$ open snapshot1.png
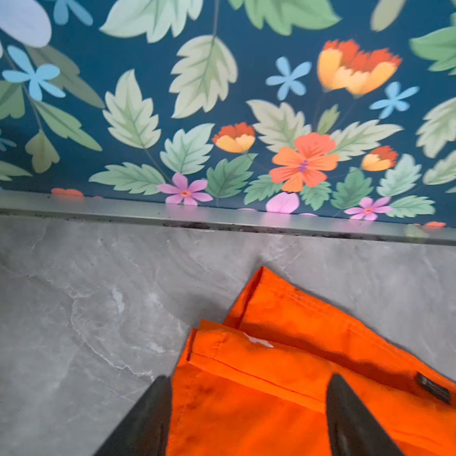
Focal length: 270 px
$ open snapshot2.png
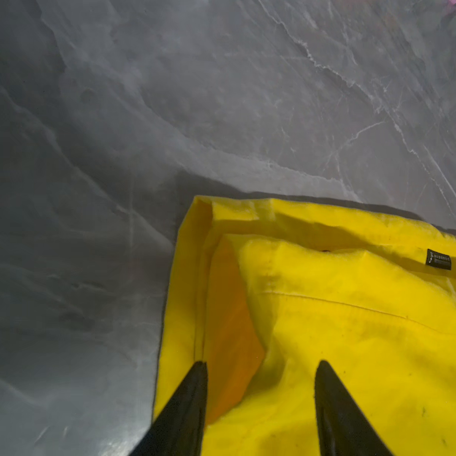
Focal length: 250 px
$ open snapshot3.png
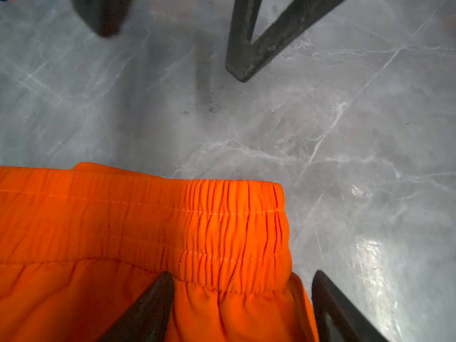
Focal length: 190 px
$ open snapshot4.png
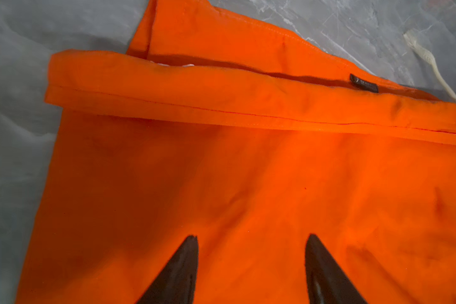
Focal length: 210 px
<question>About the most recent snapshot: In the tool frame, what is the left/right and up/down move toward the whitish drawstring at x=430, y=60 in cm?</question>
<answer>It needs 27 cm right and 3 cm up.</answer>
